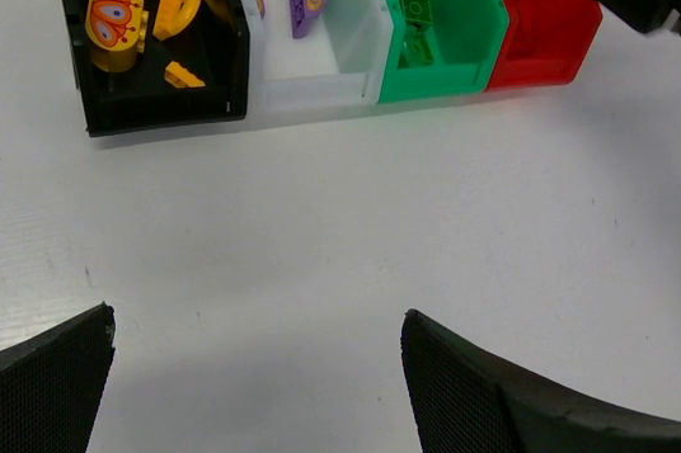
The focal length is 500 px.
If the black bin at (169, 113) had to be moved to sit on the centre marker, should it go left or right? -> right
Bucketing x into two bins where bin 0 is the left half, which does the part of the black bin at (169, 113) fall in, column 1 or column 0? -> column 0
